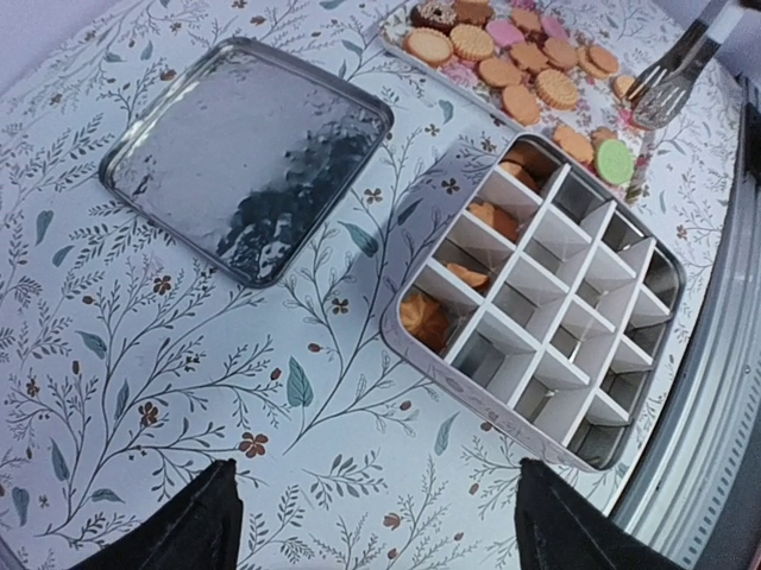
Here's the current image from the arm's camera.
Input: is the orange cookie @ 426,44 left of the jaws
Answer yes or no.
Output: No.
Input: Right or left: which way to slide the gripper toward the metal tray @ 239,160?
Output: Left!
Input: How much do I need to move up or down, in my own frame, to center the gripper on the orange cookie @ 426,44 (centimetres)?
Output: Target offset 14.0 centimetres up.
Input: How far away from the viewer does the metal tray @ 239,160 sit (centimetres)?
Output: About 28.8 centimetres.
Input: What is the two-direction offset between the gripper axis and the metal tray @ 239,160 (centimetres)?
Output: It's 10.6 centimetres left and 4.5 centimetres up.
